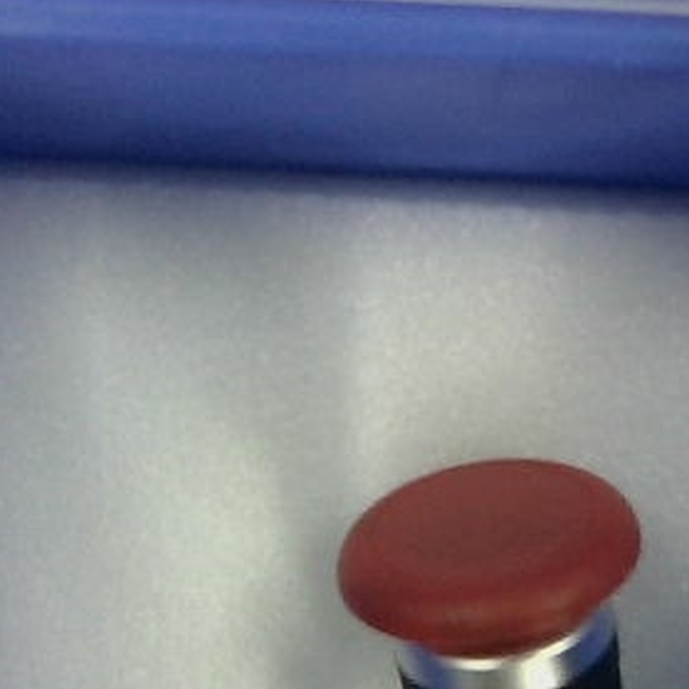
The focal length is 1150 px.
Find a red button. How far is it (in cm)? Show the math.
Pixel: (485, 561)
Opposite edges: (339, 558), (635, 558)
Size in pixels = 635 - 339 = 296 px
Actual size ~ 3.9 cm
Depth = focal length * actual size / size in pixels = 1150 * 3.9 / 296 = 15.2 cm
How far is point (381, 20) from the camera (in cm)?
11.2
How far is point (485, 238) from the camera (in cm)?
15.9
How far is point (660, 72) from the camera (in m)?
0.116
